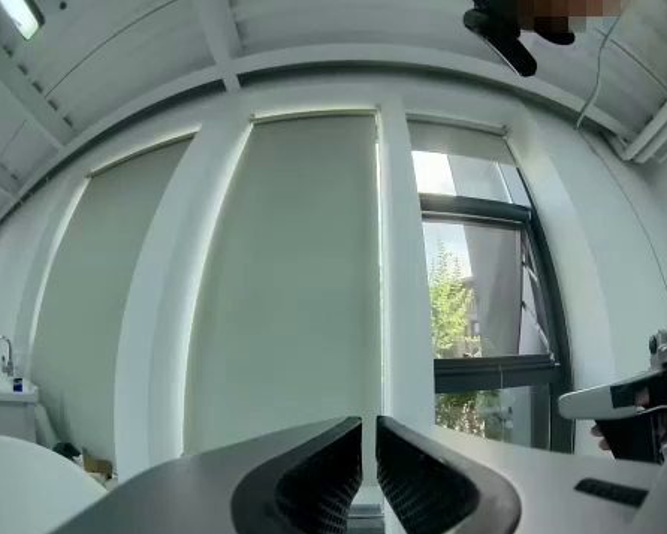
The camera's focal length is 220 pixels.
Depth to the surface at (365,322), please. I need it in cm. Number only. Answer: 79.0
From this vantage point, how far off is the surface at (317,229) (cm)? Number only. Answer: 99.1
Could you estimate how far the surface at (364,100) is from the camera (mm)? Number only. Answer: 1294
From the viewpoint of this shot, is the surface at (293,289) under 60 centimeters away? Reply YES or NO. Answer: NO.
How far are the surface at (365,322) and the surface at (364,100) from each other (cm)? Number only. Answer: 134.5
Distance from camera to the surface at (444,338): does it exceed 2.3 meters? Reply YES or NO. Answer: NO.
